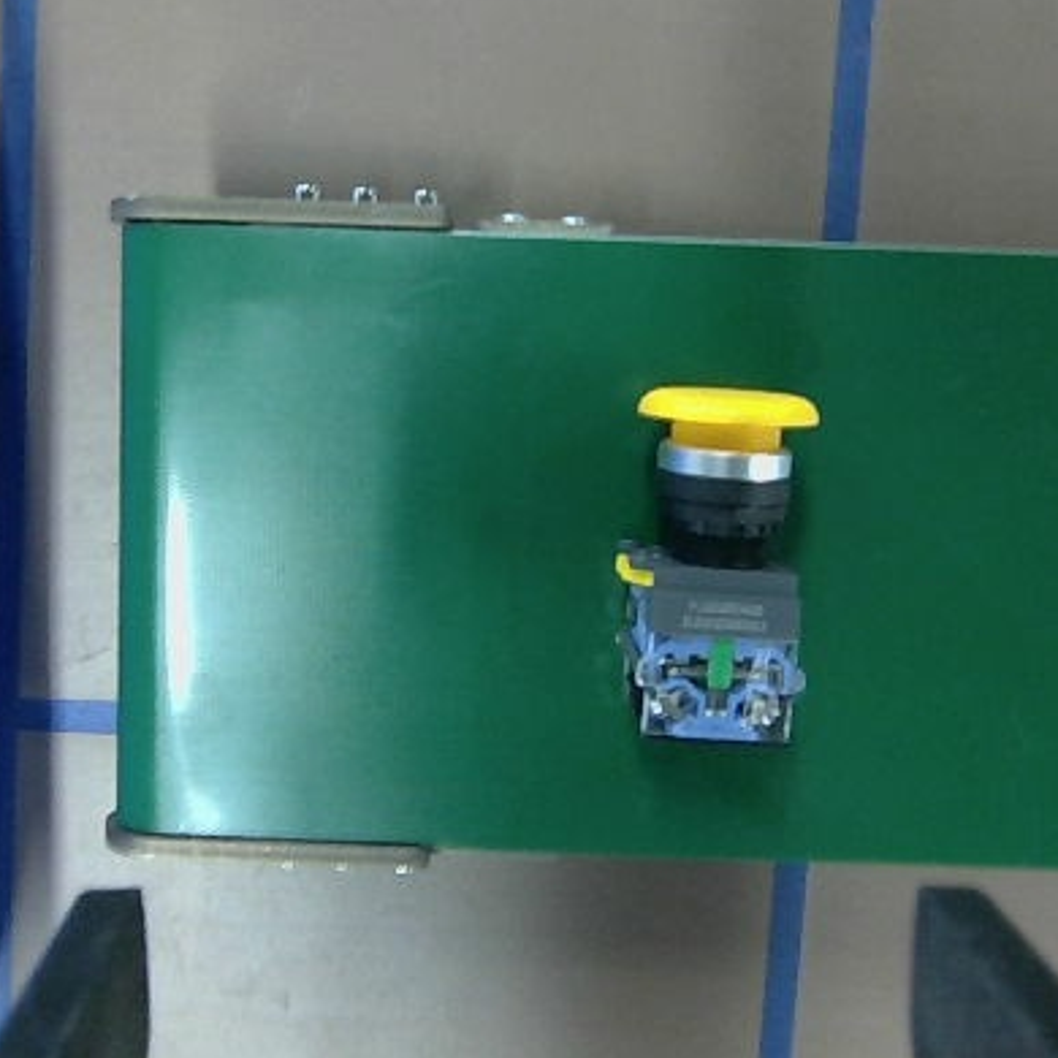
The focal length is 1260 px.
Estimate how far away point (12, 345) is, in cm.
36.9
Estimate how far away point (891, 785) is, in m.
0.310
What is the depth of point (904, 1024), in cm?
38.4
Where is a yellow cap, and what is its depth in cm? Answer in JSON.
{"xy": [712, 416], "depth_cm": 29.5}
